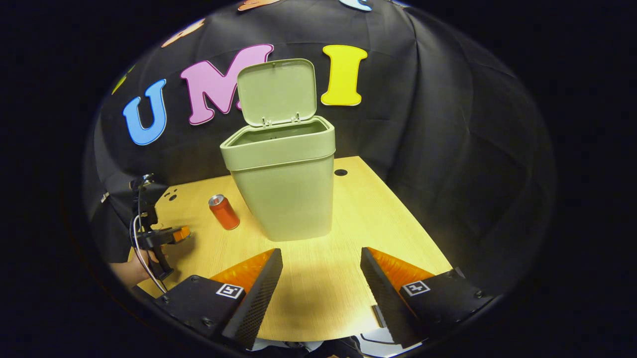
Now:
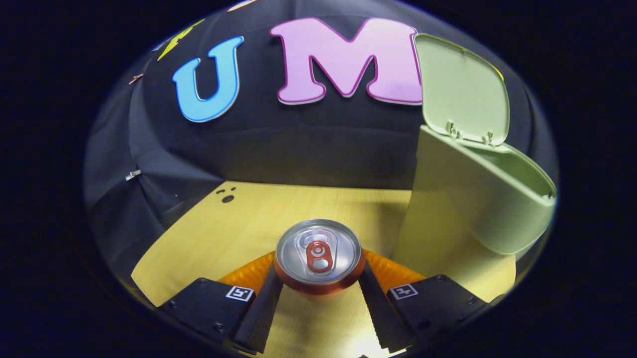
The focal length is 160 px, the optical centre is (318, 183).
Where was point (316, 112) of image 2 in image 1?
[212, 126]
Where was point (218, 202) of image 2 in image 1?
[167, 201]
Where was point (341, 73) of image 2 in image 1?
[221, 100]
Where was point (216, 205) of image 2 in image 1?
[165, 204]
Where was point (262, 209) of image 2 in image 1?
[194, 198]
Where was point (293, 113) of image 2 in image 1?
[200, 129]
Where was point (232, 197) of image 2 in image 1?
[175, 195]
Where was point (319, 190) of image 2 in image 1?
[229, 178]
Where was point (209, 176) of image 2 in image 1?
[157, 186]
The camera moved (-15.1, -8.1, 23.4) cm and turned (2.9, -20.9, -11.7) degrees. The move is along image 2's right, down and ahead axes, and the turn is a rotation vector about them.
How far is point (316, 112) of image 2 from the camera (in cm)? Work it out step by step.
In image 1: (212, 126)
Lens distortion: too large to triangulate
Depth by eye ~ 34.7 cm
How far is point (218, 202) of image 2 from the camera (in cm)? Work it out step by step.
In image 1: (167, 201)
Lens distortion: too large to triangulate
Depth by eye ~ 54.7 cm
